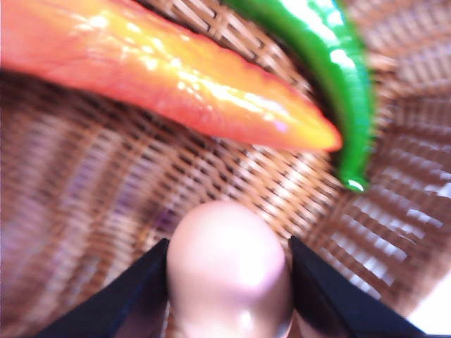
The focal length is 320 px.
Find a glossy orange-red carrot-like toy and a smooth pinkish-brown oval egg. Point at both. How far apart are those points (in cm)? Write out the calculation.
Glossy orange-red carrot-like toy: at (169, 70), depth ≈ 10.8 cm
Smooth pinkish-brown oval egg: at (228, 271), depth ≈ 8.6 cm
Difference across the image ≈ 6.4 cm
Depth difference = 10.8 - 8.6 = 2.2 cm
Straight-line distance = √(difference across the image² + depth difference²) = √(6.4² + 2.2²) = 6.8 cm
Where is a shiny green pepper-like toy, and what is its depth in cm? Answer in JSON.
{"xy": [332, 70], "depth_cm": 12.7}
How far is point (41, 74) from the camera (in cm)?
10.6
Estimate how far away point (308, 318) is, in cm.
8.9
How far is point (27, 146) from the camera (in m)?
0.138
